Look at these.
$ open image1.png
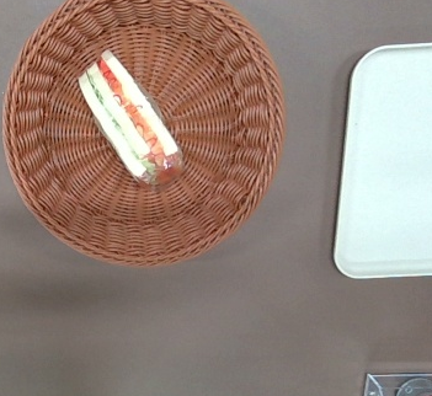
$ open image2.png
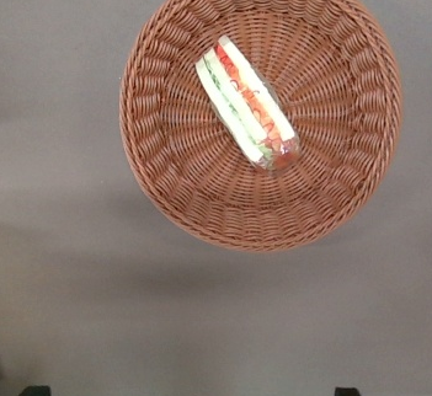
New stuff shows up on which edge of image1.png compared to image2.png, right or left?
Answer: right
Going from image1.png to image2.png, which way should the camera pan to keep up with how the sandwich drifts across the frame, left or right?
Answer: right
